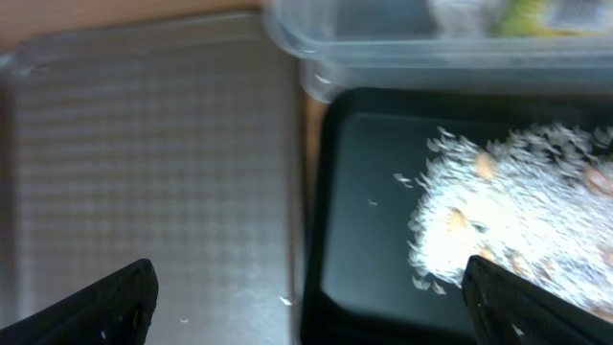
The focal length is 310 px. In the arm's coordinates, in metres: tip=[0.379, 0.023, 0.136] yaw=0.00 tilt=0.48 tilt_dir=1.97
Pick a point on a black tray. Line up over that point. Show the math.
Black tray: at (365, 307)
Spot straight below the gripper: (342, 219)
Offset right in the picture: about 0.018 m
Offset up in the picture: about -0.067 m
Picture right, in the arm's axes = (cos(yaw), sin(yaw)) = (cos(0.00), sin(0.00)) = (1.000, 0.000)
Picture up, in the arm's axes = (-sin(yaw), cos(yaw)) = (0.000, 1.000)
Move = offset right * picture right + offset up * picture up = 0.018 * (1.000, 0.000) + (-0.067) * (0.000, 1.000) = (0.018, -0.067) m
New position = tip + move = (0.379, 0.023) + (0.018, -0.067) = (0.397, -0.044) m
Distance to move = sqrt(0.018^2 + (-0.067)^2) = 0.069 m
Lined up before moving (within 0.02 m)? 0.069 >= 0.02, so no
